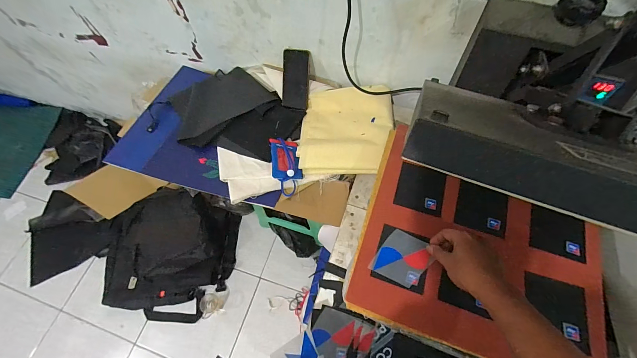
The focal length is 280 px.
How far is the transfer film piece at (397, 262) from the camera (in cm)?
49.1
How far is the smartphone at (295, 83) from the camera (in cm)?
82.1
